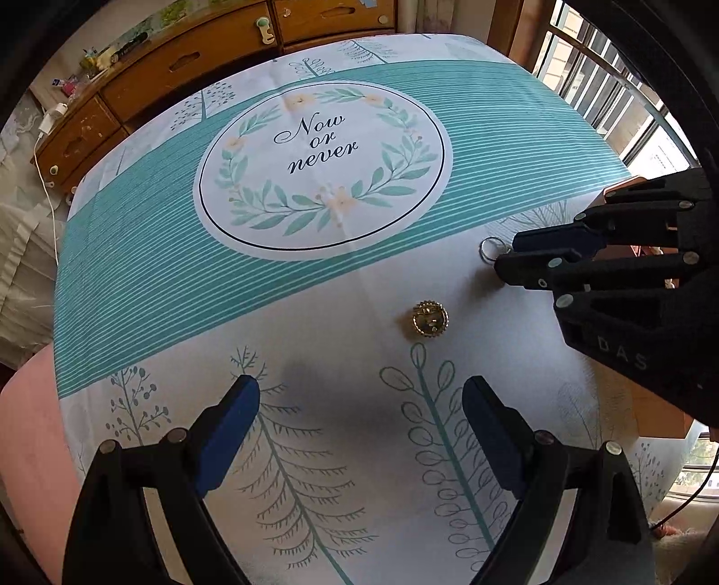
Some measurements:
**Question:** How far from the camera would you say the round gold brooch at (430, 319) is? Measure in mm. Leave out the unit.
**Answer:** 137

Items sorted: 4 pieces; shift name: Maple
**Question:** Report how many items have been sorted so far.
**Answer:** 4 pieces

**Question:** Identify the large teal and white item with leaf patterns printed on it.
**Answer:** It is a tablecloth covering a table.

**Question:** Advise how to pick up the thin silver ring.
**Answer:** Grip it gently by its band.

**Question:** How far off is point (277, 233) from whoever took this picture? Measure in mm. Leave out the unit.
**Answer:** 161

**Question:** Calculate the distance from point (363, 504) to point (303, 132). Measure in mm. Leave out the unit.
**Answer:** 255

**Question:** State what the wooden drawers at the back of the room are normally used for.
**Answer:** They are normally used for storing things.

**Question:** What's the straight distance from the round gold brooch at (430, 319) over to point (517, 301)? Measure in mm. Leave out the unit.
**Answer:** 56

